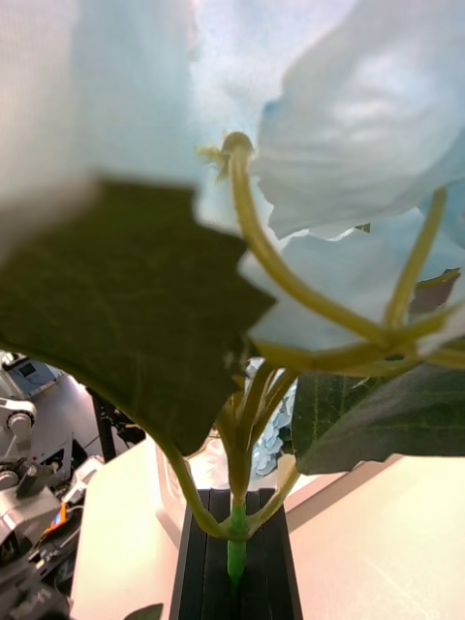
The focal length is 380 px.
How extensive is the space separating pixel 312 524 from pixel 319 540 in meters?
0.03

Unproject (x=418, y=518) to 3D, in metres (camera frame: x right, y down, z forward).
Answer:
(0.230, 0.251, 0.456)

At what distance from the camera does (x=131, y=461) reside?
86.2 centimetres

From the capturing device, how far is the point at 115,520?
0.71 m

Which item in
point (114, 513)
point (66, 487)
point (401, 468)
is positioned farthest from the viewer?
point (66, 487)

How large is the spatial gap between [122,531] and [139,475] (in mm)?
135

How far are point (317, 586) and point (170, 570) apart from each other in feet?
0.76

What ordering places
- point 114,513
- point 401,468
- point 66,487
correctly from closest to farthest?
point 401,468 < point 114,513 < point 66,487

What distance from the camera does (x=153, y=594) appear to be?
1.756 feet

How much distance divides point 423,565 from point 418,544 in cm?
2.2

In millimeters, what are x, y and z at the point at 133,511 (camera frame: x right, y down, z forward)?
(-177, 376, 710)

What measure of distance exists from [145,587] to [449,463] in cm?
46.4

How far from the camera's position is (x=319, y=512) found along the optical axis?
52.6 cm

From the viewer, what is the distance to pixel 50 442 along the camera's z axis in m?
2.78

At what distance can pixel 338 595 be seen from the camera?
1.391 feet

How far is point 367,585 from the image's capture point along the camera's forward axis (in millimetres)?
418

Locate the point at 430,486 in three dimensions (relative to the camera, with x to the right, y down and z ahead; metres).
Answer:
(0.260, 0.225, 0.483)

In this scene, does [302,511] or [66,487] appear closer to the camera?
[302,511]

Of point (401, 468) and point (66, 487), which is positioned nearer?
point (401, 468)

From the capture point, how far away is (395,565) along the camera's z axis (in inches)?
16.66

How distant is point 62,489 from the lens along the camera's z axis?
2055 millimetres

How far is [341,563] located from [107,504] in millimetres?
502
